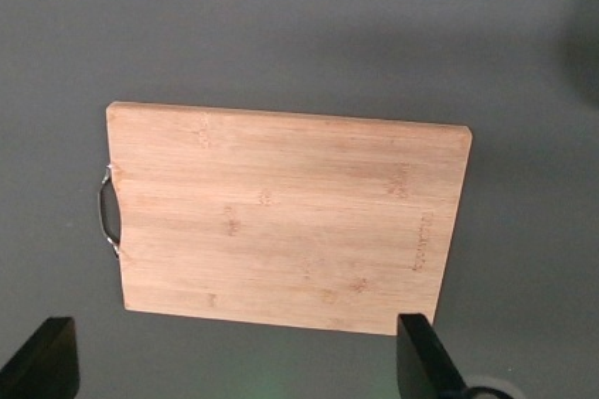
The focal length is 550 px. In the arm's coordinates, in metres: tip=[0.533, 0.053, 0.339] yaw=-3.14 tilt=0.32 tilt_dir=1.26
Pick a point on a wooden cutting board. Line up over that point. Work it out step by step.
Wooden cutting board: at (264, 218)
Where the gripper would land: (299, 64)
Error right in the picture ~ -0.034 m
Error up in the picture ~ -0.150 m
Picture right, in the arm's axes = (cos(yaw), sin(yaw)) = (cos(-3.14), sin(-3.14)) = (-1.000, -0.002)
Picture up, in the arm's axes = (-sin(yaw), cos(yaw)) = (0.002, -1.000)
Move = error right * picture right + error up * picture up = -0.034 * (-1.000, -0.002) + (-0.150) * (0.002, -1.000) = (0.034, 0.150) m
Target = tip + move = (0.533, 0.053) + (0.034, 0.150) = (0.567, 0.203) m
Length of the move = sqrt(0.034**2 + 0.150**2) = 0.154 m
Already lined up (within 0.02 m)? 0.154 >= 0.02, so no
